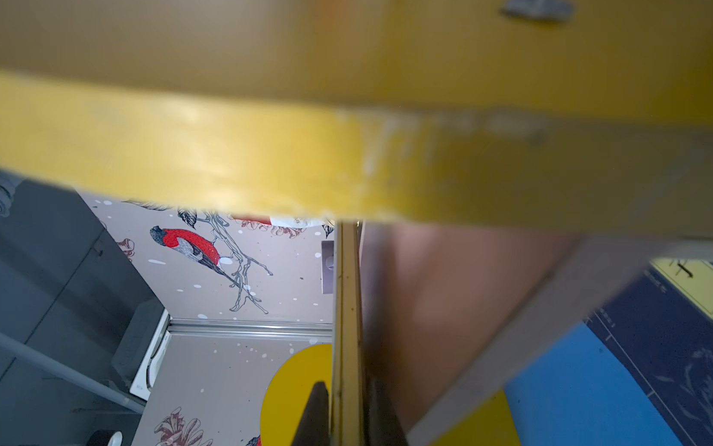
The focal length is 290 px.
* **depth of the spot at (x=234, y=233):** 0.63 m
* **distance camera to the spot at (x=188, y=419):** 0.73 m
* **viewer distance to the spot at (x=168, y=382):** 0.78 m
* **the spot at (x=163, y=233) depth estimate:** 0.62 m
